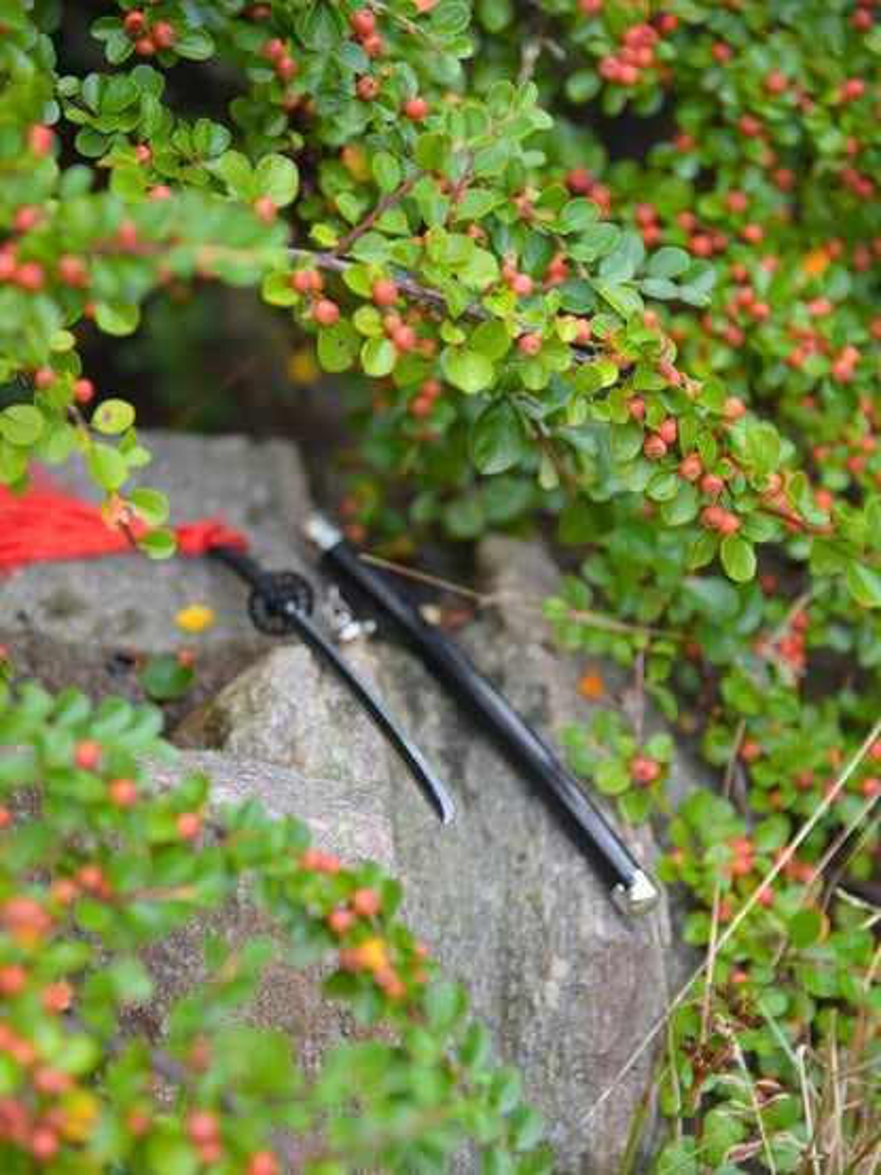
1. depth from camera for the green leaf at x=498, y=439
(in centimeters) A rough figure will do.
Approximately 60cm.
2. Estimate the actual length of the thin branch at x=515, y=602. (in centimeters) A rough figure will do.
Approximately 11cm.
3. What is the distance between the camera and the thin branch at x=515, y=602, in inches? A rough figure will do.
Approximately 27in.
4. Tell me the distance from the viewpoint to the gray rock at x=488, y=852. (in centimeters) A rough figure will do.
Approximately 62cm.
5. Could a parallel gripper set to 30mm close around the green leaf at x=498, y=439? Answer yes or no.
Yes.
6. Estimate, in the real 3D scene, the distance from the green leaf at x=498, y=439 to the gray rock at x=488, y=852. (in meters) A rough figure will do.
Approximately 0.12m.
